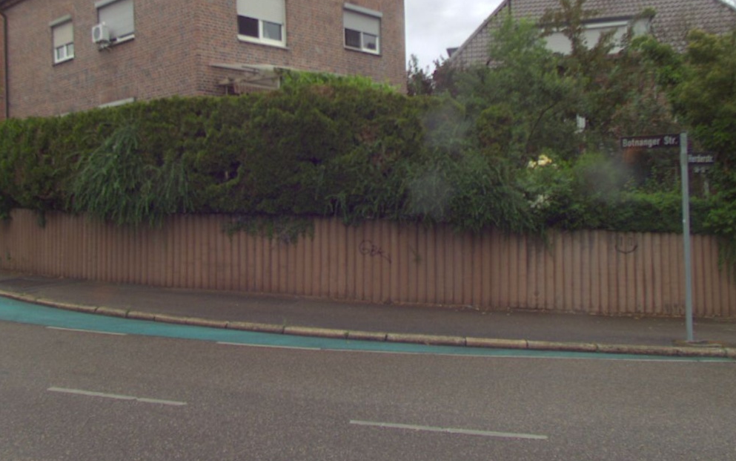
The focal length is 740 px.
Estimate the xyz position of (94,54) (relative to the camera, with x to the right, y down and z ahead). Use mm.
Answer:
(-7863, -4896, 20477)

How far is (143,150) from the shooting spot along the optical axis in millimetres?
15080

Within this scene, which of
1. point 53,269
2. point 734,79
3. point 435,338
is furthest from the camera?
point 53,269

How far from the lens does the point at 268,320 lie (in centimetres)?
1194

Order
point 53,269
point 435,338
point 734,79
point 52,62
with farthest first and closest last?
point 52,62 → point 53,269 → point 734,79 → point 435,338

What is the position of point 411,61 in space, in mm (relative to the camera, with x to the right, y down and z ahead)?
(1407, -5453, 24667)

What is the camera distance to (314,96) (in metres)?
14.3

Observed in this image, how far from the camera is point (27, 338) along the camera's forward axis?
10.0 meters

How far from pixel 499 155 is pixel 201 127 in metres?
5.97

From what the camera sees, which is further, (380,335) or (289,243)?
(289,243)

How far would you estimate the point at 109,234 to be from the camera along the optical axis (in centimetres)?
1635

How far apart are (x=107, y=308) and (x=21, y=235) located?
6.72 meters

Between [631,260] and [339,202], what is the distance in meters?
5.71

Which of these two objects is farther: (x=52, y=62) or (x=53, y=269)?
(x=52, y=62)

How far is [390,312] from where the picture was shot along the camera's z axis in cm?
1333

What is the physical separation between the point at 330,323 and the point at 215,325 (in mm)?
1824

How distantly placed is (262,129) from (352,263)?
123 inches

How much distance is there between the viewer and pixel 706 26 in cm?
1522

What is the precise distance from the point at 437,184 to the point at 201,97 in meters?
6.88

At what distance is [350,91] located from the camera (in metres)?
14.4

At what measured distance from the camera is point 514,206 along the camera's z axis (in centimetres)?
1429

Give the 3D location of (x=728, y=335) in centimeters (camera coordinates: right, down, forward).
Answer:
(551, 157, 1207)

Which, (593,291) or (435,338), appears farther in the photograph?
(593,291)
